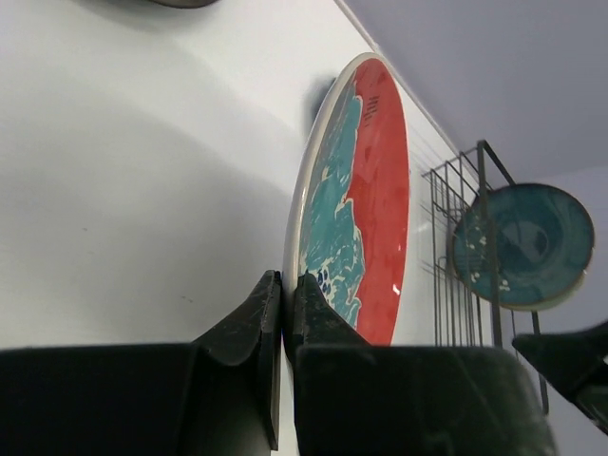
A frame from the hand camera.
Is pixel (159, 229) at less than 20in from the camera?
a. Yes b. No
a.

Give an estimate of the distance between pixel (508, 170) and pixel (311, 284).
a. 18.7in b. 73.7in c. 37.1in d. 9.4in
c.

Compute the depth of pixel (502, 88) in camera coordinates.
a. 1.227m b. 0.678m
b.

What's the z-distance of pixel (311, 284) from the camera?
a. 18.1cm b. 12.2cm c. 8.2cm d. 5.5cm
b.

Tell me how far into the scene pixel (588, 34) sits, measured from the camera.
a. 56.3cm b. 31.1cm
a.

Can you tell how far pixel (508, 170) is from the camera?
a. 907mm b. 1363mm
a.

